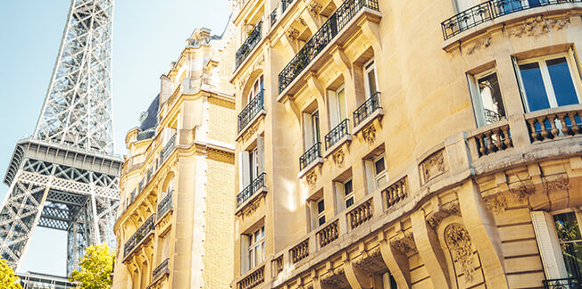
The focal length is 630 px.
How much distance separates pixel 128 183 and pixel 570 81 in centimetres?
3431

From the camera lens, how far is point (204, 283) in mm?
29568

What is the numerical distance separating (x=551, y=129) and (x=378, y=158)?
222 inches

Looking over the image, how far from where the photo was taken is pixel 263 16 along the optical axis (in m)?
26.3

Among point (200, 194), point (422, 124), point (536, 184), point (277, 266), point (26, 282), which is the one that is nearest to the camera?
point (536, 184)

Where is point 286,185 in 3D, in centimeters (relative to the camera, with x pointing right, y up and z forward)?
(-16, -143, 2159)

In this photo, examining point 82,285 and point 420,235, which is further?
point 82,285

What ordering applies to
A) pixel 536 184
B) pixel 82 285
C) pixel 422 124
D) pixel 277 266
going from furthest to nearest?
pixel 82 285 > pixel 277 266 > pixel 422 124 > pixel 536 184

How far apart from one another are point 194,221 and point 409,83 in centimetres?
1692

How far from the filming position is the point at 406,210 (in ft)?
48.2

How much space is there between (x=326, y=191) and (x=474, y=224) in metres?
6.74

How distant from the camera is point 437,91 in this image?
15.5 metres

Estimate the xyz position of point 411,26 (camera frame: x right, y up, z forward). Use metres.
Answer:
(3.19, 3.15, 17.26)

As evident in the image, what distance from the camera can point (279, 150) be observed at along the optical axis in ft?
73.2

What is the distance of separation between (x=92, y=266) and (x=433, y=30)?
134 feet

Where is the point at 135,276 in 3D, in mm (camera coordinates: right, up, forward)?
(-9472, -8015, 37125)

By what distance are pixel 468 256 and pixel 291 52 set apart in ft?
40.1

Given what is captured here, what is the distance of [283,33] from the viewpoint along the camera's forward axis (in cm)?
2392

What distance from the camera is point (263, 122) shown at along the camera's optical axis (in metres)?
23.9

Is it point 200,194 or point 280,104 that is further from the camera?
point 200,194

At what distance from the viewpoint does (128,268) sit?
37.9 m

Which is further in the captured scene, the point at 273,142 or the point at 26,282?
the point at 26,282

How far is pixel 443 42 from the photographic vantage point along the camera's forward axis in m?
15.9
